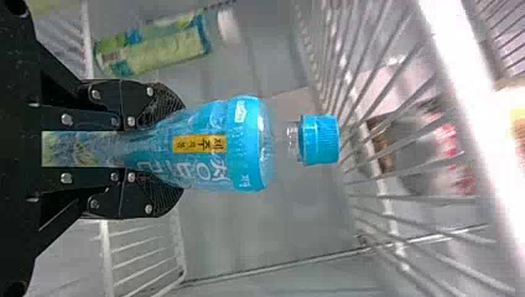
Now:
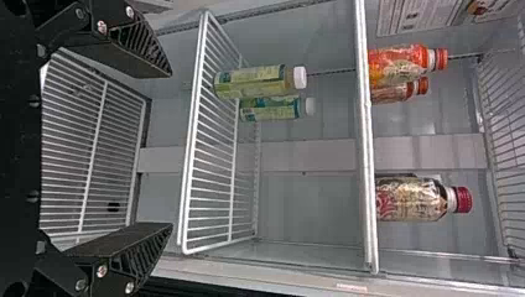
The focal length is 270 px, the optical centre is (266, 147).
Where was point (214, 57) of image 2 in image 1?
out of view
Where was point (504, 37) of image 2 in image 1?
out of view
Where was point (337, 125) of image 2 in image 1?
[278, 72]
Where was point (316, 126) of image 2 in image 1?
[247, 81]
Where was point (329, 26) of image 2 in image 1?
out of view
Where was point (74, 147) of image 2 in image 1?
out of view
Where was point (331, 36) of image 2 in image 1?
out of view
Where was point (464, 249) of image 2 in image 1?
hidden
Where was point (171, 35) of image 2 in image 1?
out of view
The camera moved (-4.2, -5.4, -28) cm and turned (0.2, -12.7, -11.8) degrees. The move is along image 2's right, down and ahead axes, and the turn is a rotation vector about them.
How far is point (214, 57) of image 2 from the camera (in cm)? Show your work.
Match in image 1: out of view, so can't triangulate
Depth: about 57.1 cm
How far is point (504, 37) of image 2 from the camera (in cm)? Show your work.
Match in image 1: out of view, so can't triangulate
Depth: about 54.3 cm
